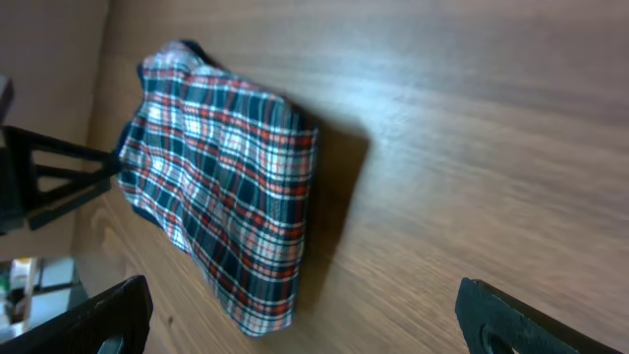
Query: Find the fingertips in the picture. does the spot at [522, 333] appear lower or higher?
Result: lower
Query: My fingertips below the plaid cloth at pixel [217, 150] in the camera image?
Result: yes
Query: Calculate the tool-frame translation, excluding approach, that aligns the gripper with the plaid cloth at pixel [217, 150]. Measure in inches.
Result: left 3.9 in, down 1.7 in
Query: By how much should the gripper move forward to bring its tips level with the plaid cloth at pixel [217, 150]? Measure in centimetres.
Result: around 24.3 cm
